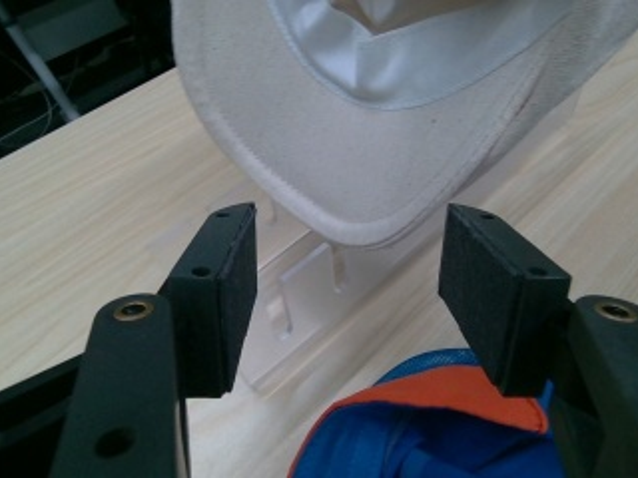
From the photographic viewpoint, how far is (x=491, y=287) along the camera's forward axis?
0.086 m

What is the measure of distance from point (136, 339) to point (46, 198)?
0.357m

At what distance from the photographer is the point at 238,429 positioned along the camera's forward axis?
21.9cm

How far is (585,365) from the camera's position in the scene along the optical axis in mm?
67

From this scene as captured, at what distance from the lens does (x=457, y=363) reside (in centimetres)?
18.9

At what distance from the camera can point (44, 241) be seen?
326mm

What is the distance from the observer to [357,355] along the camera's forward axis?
234 mm

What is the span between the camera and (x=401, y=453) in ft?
0.570

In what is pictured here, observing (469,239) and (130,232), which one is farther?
(130,232)

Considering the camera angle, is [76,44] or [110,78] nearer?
[76,44]

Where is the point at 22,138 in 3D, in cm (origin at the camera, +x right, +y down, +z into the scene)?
(-106.3, -36.2, 155.4)

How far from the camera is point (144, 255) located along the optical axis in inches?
11.93

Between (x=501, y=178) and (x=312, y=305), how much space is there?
0.560 ft

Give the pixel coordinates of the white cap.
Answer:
[349, 158]

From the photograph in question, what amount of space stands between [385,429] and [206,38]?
18.9 centimetres

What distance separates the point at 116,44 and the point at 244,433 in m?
2.013

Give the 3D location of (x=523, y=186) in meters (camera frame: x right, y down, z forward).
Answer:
(0.139, -0.036, 0.291)

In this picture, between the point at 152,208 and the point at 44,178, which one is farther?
the point at 44,178
